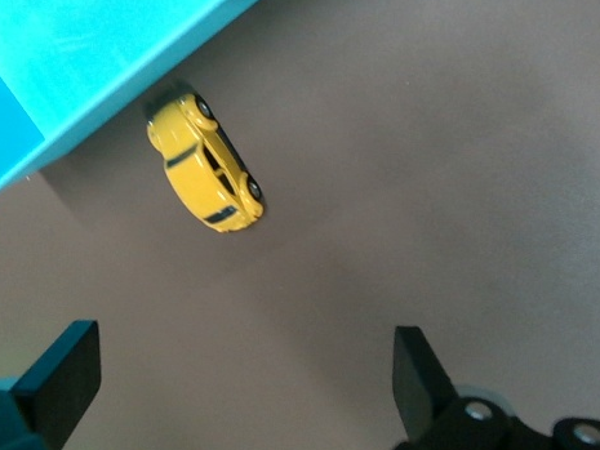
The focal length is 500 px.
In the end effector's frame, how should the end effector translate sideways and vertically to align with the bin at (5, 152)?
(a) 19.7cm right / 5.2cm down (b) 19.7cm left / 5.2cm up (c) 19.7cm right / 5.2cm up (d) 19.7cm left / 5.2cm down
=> (b) 19.7cm left / 5.2cm up
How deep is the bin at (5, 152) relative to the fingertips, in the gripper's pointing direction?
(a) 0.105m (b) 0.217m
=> (b) 0.217m
